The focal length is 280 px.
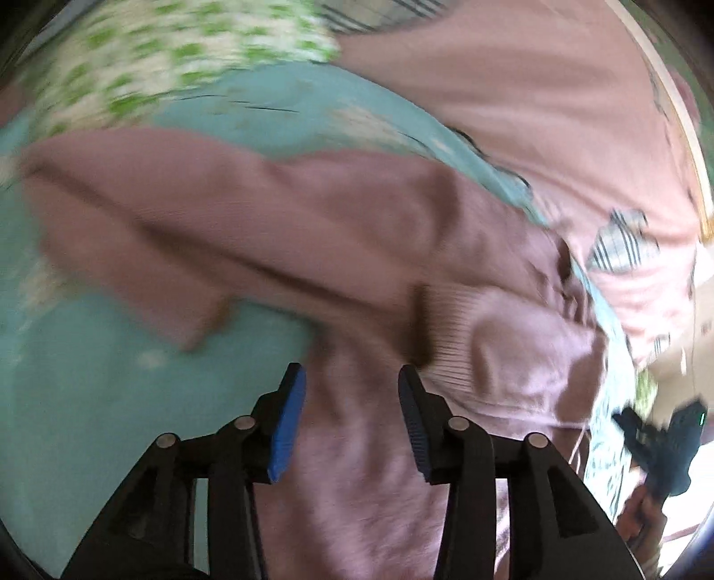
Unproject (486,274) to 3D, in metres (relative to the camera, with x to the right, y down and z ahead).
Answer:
(0.129, -0.023, 0.243)

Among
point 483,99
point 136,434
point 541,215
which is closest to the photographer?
point 136,434

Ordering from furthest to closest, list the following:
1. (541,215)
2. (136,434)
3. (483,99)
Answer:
(541,215) → (483,99) → (136,434)

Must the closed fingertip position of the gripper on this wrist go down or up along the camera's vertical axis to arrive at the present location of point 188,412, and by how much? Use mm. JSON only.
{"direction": "down", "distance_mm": 43}

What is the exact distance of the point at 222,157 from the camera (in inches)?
5.71

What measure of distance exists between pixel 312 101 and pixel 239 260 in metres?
0.232

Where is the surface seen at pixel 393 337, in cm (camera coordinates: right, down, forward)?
(2.8, 2.5, 18.2)

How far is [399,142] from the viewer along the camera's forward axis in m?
0.285

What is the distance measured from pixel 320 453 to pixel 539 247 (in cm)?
34.0

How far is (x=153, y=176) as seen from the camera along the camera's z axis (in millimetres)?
130

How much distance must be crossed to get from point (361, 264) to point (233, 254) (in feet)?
0.272

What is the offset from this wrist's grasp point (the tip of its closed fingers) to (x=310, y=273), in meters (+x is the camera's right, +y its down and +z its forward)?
(-0.025, -0.050, 0.037)

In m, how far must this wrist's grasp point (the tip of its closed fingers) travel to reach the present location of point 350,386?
0.038

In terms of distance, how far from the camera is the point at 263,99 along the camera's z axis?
23.7 centimetres

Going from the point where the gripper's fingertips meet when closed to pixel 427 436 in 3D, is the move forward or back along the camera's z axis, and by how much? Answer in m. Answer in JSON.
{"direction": "back", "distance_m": 0.057}

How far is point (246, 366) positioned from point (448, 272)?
17.1cm

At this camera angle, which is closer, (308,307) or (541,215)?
(308,307)

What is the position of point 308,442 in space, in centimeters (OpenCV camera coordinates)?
(-2.7, 8.8, 15.2)

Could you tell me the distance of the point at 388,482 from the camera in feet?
0.516

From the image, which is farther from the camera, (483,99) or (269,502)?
(483,99)

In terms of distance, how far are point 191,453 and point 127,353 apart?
145 millimetres

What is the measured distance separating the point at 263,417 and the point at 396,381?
11.0 centimetres

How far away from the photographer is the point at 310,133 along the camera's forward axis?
24.6 centimetres

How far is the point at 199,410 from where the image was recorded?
0.155 m

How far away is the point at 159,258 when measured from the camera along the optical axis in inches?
5.43

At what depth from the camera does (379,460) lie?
159mm

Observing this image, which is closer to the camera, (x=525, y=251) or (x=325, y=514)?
(x=325, y=514)
